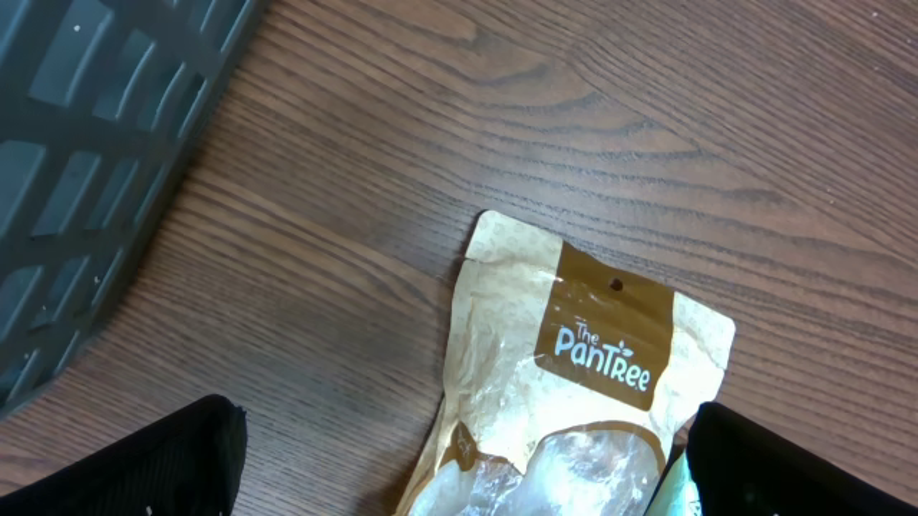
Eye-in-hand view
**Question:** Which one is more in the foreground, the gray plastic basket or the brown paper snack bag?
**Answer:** the gray plastic basket

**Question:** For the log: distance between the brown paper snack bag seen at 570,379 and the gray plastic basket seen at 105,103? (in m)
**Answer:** 0.199 m

